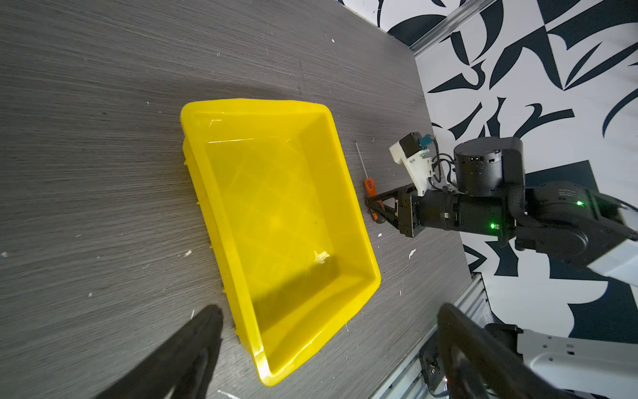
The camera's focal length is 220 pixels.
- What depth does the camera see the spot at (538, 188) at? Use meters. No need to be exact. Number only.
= 0.26
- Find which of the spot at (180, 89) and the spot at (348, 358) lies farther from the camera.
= spot at (348, 358)
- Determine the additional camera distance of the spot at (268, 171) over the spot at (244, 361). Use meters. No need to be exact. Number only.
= 0.06
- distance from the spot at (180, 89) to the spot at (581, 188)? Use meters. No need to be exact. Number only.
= 0.46
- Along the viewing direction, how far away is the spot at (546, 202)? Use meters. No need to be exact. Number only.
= 0.24
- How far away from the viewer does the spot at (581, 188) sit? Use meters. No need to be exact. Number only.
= 0.24
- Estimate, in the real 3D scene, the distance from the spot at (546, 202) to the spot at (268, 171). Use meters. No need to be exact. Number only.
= 0.33
